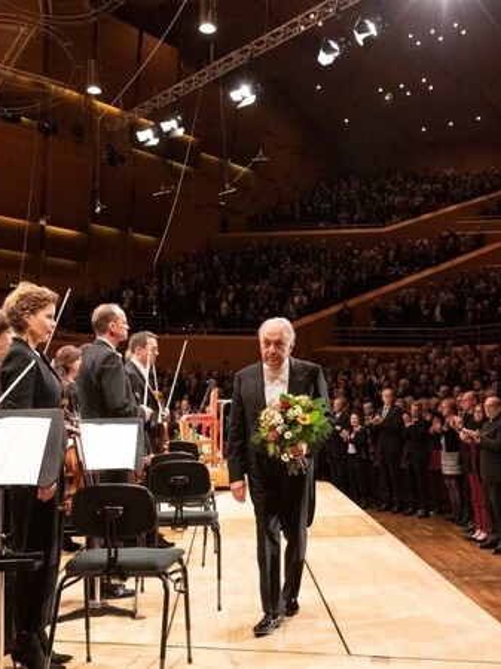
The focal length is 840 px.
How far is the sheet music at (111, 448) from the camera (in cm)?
407.8
